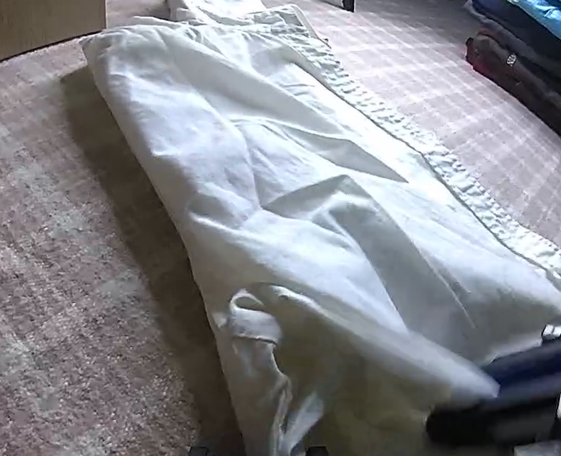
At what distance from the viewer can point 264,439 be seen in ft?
0.364

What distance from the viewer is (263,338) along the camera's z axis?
0.122 m

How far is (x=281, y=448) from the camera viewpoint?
0.108m

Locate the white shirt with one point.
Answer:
[338, 202]

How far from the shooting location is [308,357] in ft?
0.406

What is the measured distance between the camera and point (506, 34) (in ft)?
1.439

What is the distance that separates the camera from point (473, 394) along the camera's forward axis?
0.399 ft

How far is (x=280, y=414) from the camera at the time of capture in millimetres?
112

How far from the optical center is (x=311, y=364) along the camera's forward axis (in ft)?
0.405
